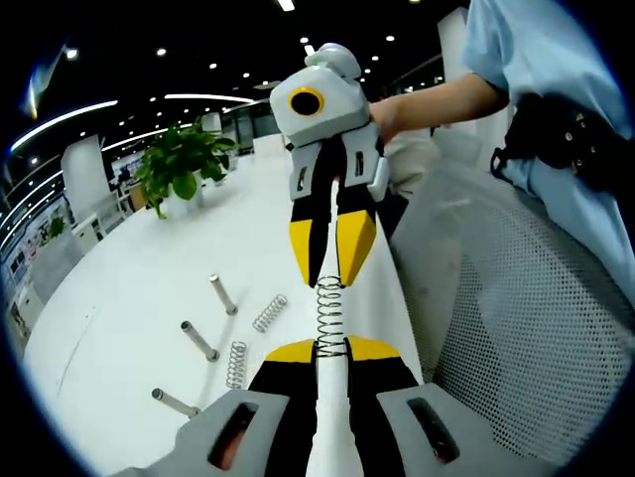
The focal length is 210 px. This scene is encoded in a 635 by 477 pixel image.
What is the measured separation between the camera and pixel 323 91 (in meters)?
0.14

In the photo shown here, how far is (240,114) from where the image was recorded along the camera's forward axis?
15.772 ft

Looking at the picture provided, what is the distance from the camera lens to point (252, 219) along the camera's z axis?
1.588 feet

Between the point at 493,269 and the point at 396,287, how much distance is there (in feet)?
0.42

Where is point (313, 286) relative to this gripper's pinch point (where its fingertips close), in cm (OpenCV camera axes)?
(-1.3, -2.7, 3.0)

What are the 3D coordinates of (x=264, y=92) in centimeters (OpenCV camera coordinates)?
(-179.6, -429.7, 481.6)

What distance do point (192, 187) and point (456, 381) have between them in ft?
2.26

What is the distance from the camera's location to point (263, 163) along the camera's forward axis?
3.872 ft

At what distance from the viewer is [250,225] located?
1.499 feet

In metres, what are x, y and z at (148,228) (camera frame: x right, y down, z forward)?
(-0.632, -0.048, 0.550)

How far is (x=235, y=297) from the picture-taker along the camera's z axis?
26.7 cm

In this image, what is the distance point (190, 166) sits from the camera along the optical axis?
1.594 feet

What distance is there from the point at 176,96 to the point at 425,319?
20.425 feet

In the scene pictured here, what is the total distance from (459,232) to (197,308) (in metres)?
0.36

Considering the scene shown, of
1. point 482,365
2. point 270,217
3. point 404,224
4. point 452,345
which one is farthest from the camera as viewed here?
point 270,217

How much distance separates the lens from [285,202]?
1.807 ft

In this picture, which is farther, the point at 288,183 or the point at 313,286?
the point at 288,183

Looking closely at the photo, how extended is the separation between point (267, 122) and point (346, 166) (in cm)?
599.9

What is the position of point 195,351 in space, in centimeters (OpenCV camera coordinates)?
(-15.4, 13.0, 19.0)

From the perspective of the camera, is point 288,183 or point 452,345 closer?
point 452,345

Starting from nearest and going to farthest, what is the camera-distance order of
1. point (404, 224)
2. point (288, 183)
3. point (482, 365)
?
point (482, 365), point (404, 224), point (288, 183)

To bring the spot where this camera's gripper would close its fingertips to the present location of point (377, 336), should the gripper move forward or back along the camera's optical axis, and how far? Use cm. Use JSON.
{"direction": "forward", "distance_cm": 8.5}

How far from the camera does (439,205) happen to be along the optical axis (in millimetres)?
259

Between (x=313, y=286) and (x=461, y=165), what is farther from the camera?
(x=461, y=165)

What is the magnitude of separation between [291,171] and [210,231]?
0.51 m

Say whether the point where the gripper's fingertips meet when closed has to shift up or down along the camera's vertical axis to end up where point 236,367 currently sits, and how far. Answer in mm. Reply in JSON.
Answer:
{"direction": "down", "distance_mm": 72}

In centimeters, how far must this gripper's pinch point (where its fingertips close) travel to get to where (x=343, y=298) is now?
13.8
